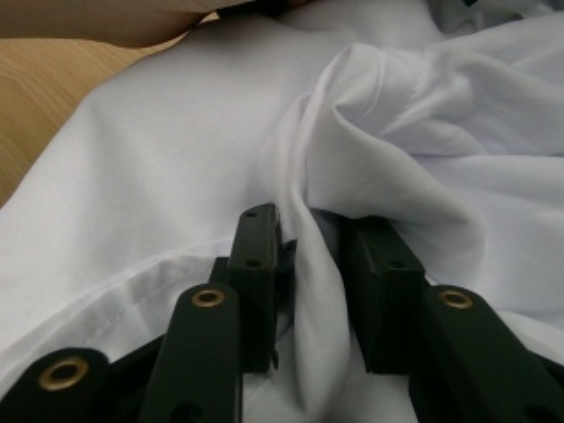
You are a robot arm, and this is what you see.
Judging by eye, pixel (46, 138) is 185 millimetres from the camera.
Pixel (319, 374) lies at roughly 75 millimetres from the camera.
Pixel (46, 138) lies at a distance from pixel (378, 312) of about 183 millimetres.
The z-distance from the camera to pixel (34, 131) is 189 millimetres.
The depth of pixel (378, 312) is 74 millimetres.
The depth at pixel (455, 323) is 62 millimetres.
The direct distance between pixel (319, 374) and pixel (34, 131) works out to 189 millimetres.
